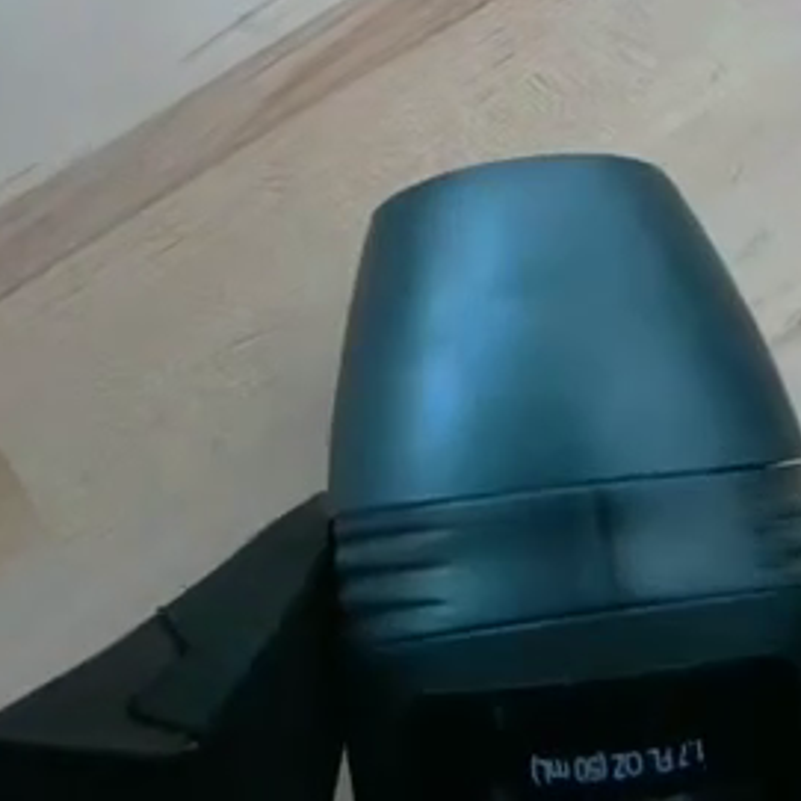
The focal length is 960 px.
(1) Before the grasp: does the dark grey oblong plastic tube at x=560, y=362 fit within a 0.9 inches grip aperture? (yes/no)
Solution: no
